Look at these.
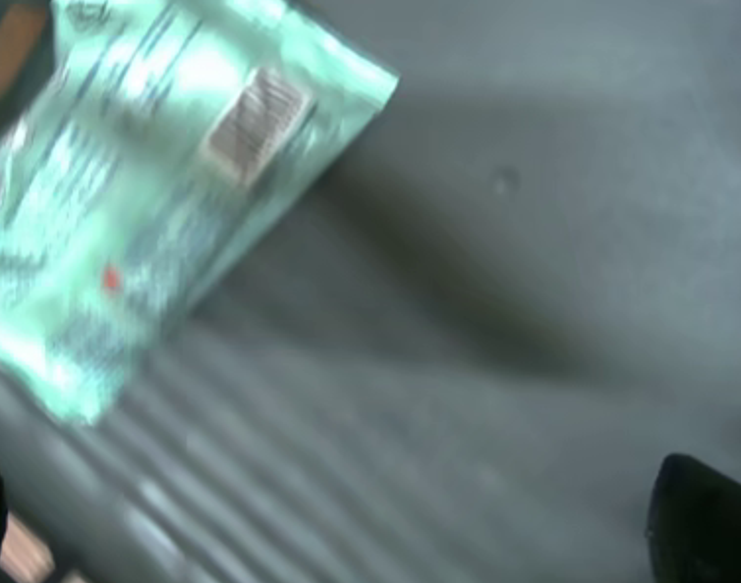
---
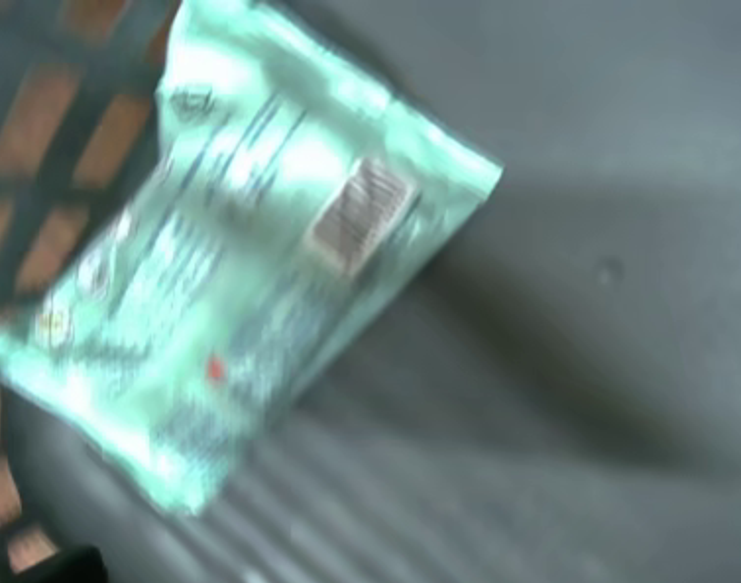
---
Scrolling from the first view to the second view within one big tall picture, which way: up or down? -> up
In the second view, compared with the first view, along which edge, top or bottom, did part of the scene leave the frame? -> bottom
